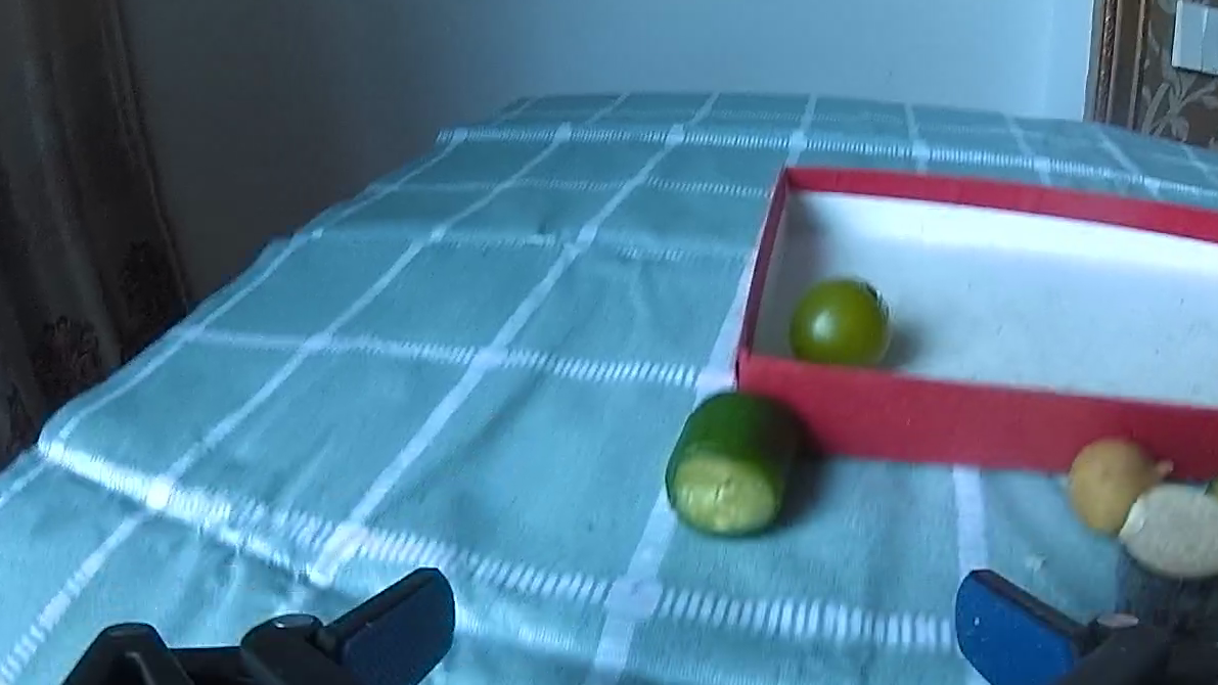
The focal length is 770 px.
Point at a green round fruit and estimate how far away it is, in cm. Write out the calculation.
Location: (839, 326)
Endpoints: (791, 322), (889, 322)
Size in pixels = 889 - 791 = 98 px
True size ~ 3.2 cm
Depth = focal length * true size / size in pixels = 770 * 3.2 / 98 = 25.1 cm
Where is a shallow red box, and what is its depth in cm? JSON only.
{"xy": [1054, 321], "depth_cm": 30.0}
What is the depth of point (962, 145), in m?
0.538
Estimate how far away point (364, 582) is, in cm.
19.1
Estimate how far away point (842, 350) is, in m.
0.241
